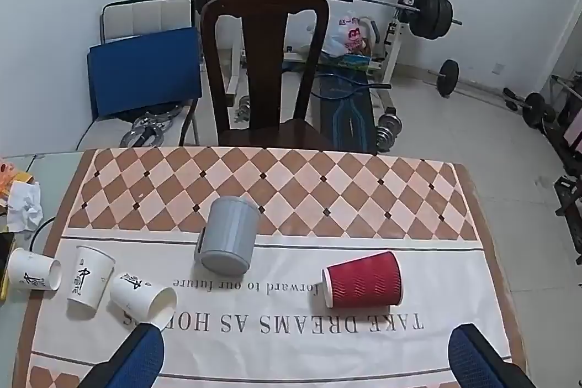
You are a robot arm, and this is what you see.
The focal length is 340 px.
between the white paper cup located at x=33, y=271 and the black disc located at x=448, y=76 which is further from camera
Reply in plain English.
Farther: the black disc
